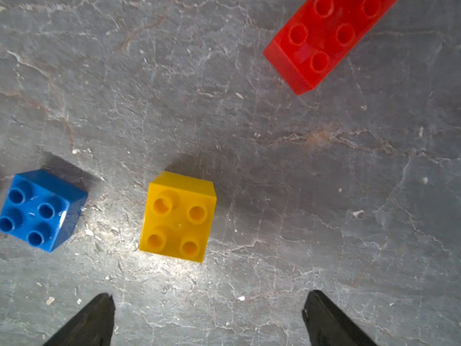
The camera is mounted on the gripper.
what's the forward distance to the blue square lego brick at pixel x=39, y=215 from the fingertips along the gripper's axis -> about 3.5 centimetres
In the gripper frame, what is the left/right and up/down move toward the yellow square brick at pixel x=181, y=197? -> left: 1.5 centimetres, up: 3.3 centimetres
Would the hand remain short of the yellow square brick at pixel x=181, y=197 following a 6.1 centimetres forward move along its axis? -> no
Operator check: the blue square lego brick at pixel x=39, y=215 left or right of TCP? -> left
